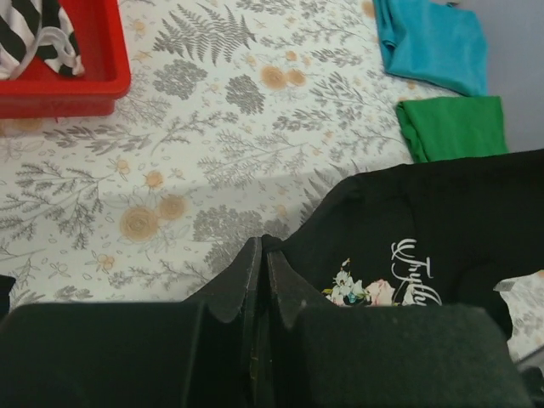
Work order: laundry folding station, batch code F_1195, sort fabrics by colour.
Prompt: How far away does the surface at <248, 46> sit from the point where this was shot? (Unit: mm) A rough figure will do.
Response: 491

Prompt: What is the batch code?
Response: The batch code is F_1195.

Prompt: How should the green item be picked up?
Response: Pinch the folded cloth gently through all its layers so it stays folded.

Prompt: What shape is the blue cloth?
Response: Roughly rectangular

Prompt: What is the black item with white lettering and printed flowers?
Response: A piece of black clothing or fabric

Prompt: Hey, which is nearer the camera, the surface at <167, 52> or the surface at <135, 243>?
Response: surface at <135, 243>

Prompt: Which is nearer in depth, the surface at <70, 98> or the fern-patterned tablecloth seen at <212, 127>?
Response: surface at <70, 98>

